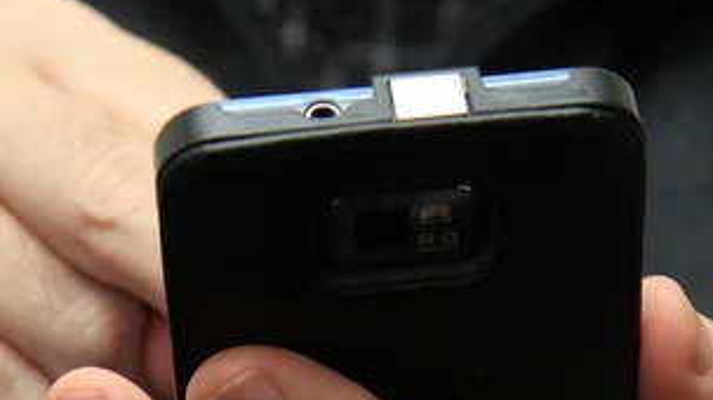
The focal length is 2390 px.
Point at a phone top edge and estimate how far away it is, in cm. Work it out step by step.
Location: (391, 111)
Edges: (161, 135), (627, 83)
Span in pixels = √((627 - 161)² + (135 - 83)²) = 469 px
True span ≈ 6.6 cm
Distance from the camera = focal length × true span / span in pixels = 2390 × 6.6 / 469 = 33.6 cm
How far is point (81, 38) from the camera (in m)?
0.476
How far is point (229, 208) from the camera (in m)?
0.341
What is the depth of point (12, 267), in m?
0.429
